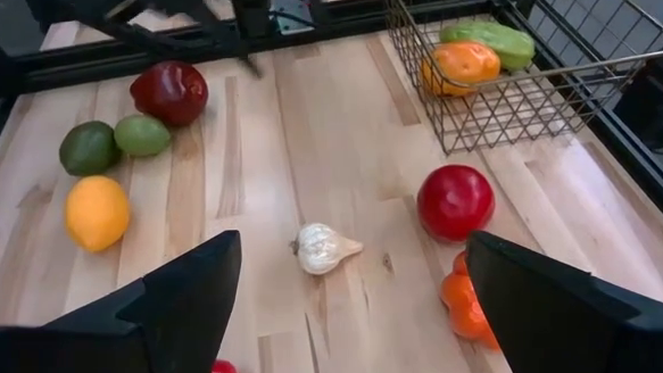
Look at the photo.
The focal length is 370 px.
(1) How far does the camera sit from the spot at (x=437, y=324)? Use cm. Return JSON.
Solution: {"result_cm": 31.2}
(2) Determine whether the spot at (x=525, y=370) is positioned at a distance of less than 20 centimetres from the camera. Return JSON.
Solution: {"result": true}
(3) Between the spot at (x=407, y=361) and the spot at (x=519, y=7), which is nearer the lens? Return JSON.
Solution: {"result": "spot at (x=407, y=361)"}
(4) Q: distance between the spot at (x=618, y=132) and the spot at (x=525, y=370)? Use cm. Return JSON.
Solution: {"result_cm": 43.2}
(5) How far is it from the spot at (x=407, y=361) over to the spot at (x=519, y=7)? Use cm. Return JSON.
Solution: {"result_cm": 52.3}
